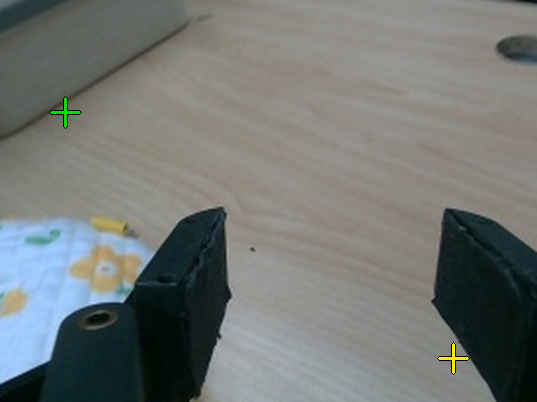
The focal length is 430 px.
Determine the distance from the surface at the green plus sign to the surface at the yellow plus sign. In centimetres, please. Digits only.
36.1
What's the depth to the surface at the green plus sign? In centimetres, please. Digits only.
38.5
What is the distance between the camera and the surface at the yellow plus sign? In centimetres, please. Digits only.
18.4
